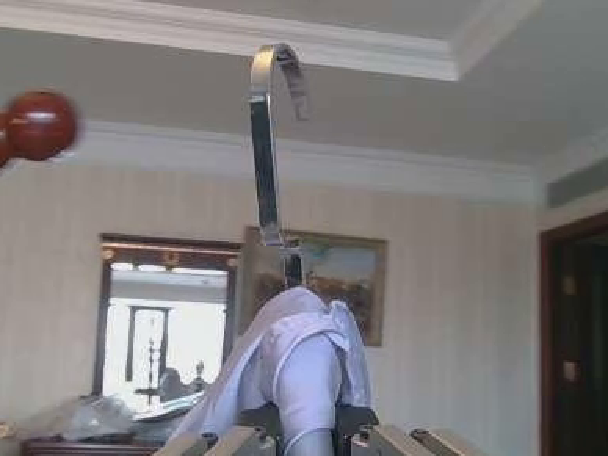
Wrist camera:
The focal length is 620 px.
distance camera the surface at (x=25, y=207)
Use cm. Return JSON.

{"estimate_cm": 319.7}

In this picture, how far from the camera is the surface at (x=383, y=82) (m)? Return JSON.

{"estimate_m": 2.791}

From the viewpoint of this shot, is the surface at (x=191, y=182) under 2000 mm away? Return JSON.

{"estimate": false}

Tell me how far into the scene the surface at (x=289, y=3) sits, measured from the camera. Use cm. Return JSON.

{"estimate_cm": 243.4}

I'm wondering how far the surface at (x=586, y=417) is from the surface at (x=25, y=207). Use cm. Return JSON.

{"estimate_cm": 329.3}

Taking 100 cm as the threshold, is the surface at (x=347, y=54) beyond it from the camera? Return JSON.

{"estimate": true}

